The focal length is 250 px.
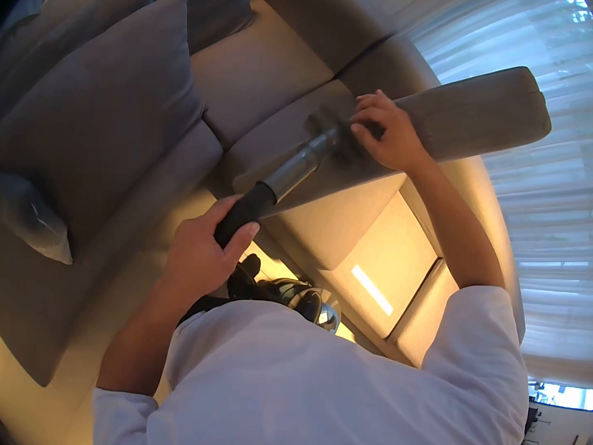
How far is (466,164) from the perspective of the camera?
107.3cm

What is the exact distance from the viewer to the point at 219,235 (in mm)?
288

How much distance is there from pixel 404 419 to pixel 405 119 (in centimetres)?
37.8

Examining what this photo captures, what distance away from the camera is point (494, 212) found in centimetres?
119.3

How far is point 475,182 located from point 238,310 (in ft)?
4.379

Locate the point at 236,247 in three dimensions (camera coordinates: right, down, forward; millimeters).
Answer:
(-71, 28, 288)

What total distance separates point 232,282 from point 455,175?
126.5 cm

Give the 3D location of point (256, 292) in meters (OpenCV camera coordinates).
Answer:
(-0.173, 0.290, 1.015)

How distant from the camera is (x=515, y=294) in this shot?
1.432 meters

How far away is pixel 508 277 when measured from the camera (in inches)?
52.44

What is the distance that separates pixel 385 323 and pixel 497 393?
1.348 m

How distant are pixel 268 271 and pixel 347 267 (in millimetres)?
464

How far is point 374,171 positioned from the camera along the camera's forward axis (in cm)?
47.2

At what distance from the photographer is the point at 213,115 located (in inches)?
36.38

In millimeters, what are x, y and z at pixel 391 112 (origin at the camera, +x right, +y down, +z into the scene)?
(134, -163, 324)

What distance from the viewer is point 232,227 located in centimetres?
28.9

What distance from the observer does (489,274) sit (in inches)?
11.62

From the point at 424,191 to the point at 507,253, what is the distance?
1.602 m
